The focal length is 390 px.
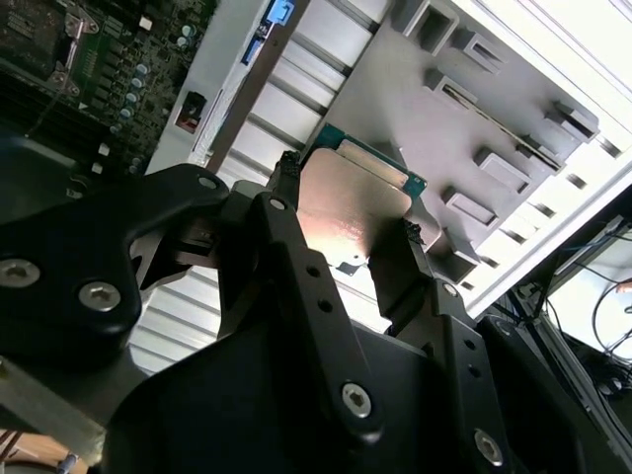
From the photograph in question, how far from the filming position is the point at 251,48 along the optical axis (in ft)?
0.623

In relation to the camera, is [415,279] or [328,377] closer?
[328,377]

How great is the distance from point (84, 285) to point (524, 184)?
0.394m

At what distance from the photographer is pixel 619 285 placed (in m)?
1.357

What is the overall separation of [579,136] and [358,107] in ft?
0.626

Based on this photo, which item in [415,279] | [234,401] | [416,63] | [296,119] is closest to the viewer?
[234,401]

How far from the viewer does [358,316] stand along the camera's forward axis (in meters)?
0.488

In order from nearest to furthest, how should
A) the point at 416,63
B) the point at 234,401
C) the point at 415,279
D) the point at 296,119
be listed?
the point at 234,401 < the point at 415,279 < the point at 416,63 < the point at 296,119

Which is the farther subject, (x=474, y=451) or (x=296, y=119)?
(x=296, y=119)

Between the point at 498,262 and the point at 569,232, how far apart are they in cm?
7.9

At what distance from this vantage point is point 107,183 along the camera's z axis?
13.97 inches

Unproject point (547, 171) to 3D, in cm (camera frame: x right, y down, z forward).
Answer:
(22.4, -6.1, 37.3)

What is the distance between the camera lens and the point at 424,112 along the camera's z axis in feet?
1.136

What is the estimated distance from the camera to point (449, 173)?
37.7 centimetres

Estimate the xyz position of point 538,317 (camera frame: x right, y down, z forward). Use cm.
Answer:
(67.5, 24.8, 117.0)

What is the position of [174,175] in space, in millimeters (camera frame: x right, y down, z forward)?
(-37, -16, 102)

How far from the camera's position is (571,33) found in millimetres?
315

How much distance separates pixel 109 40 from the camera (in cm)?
30.3

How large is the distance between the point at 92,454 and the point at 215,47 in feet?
0.524

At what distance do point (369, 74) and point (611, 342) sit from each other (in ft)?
5.694

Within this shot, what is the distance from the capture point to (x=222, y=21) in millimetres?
164

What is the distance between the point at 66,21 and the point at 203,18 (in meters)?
0.103

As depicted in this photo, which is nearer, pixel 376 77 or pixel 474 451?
pixel 474 451
